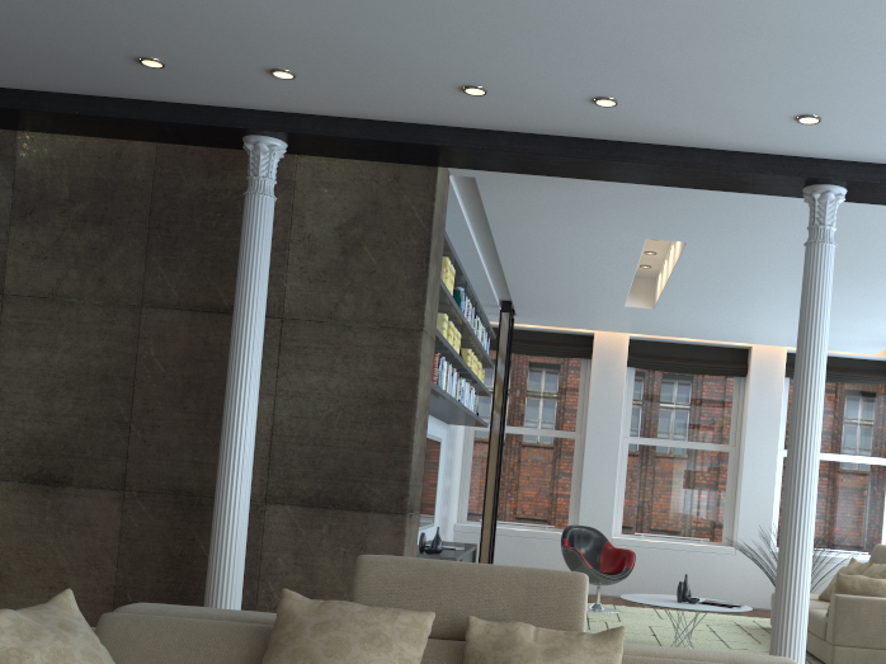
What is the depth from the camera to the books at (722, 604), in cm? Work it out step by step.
Opposite edges: (701, 601), (740, 607)
Actual span across the line of sight ≈ 30.8 cm
Apparent span = √((740 − 701)² + (607 − 601)²) = 39 px
Focal length ≈ 1130 px
Depth = focal length × actual span / apparent span = 1130 × 30.8 / 39 = 892.4 cm
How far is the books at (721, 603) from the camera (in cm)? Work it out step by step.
Opposite edges: (701, 602), (738, 607)
Actual span across the line of sight ≈ 29.1 cm
Apparent span = √((738 − 701)² + (607 − 602)²) = 37 px
Depth = focal length × actual span / apparent span = 1130 × 29.1 / 37 = 888.7 cm
